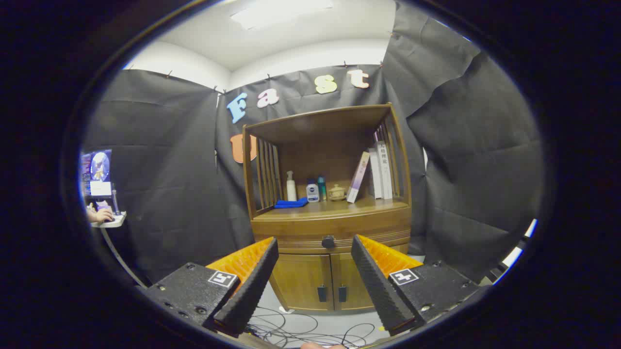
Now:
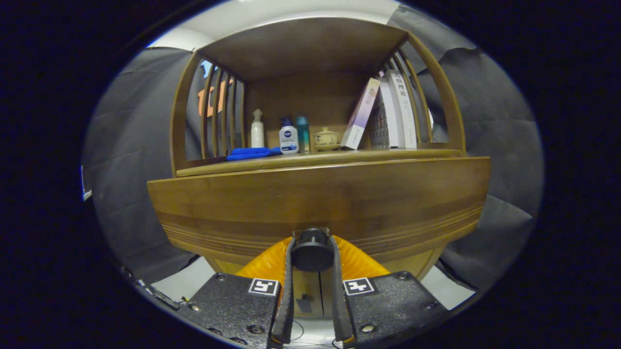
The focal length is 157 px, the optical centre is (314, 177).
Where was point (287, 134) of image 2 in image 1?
[311, 189]
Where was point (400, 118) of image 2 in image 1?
[381, 179]
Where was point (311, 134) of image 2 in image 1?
[327, 188]
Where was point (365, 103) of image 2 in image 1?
[359, 172]
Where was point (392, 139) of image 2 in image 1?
[377, 194]
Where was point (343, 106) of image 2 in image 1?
[348, 164]
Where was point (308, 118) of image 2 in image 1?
[324, 178]
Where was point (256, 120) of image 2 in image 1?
[289, 178]
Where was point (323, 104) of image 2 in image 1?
[335, 165]
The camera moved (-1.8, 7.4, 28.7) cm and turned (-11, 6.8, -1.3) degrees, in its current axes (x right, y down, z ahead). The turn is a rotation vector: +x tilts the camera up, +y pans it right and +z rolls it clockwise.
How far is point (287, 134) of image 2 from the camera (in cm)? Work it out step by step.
Same point in image 1: (311, 189)
Lens distortion: too large to triangulate
Estimated depth ≈ 48.6 cm
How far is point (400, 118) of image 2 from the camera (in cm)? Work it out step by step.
Same point in image 1: (381, 179)
Lens distortion: too large to triangulate
Estimated depth ≈ 32.8 cm
